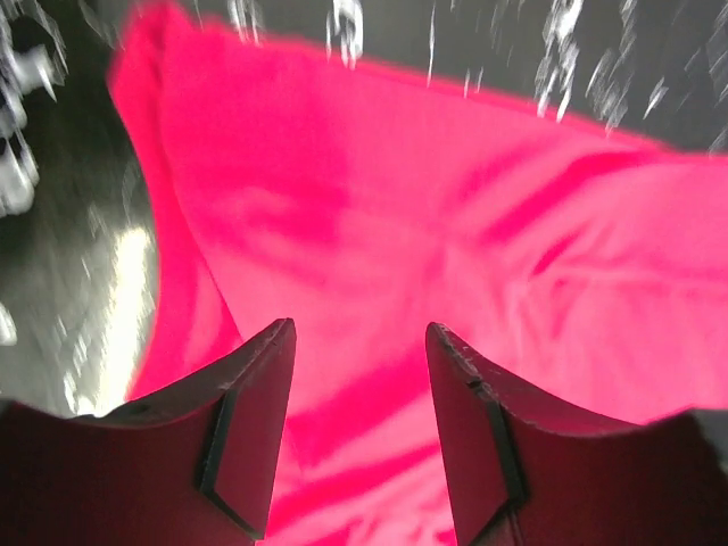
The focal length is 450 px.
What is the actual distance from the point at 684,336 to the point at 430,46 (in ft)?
0.905

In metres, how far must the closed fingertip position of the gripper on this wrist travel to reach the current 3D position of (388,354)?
0.117

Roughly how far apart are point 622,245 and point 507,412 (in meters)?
0.260

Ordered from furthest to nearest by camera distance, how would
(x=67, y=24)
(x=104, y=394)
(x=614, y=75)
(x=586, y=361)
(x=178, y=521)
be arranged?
1. (x=586, y=361)
2. (x=614, y=75)
3. (x=104, y=394)
4. (x=67, y=24)
5. (x=178, y=521)

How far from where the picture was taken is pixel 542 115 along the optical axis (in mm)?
260

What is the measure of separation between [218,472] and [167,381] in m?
0.181

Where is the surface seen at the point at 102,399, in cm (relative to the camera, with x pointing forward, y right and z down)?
(23.9, -14.3, 6.7)

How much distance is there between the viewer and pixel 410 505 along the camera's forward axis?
29.6 cm

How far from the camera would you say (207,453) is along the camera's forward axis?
73 millimetres

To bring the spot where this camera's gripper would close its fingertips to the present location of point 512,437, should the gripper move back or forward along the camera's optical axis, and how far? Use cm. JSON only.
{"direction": "back", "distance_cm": 8.1}

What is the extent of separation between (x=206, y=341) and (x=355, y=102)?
150mm

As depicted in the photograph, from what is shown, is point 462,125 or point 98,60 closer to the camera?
point 98,60

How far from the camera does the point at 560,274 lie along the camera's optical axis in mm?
285

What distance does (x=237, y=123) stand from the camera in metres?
0.224

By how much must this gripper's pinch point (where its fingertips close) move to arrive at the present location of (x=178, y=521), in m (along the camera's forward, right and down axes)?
(-0.082, -0.027, 0.018)

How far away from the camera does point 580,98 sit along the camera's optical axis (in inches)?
10.52

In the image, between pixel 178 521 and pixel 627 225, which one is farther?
pixel 627 225

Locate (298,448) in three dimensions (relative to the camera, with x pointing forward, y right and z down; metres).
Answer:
(0.267, -0.041, 0.104)

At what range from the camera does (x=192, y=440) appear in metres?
0.067

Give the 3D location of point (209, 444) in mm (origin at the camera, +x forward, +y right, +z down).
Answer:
(74, -26, 28)

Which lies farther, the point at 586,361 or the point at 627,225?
the point at 586,361

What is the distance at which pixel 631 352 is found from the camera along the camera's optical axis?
1.037 feet

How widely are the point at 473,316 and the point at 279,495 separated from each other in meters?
0.162

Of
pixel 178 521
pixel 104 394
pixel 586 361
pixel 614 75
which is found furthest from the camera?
pixel 586 361

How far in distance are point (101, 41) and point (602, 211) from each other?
0.289 meters

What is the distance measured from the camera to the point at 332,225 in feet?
0.792

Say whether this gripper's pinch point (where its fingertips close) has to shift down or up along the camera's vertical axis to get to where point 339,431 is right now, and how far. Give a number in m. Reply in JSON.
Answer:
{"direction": "down", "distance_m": 0.075}
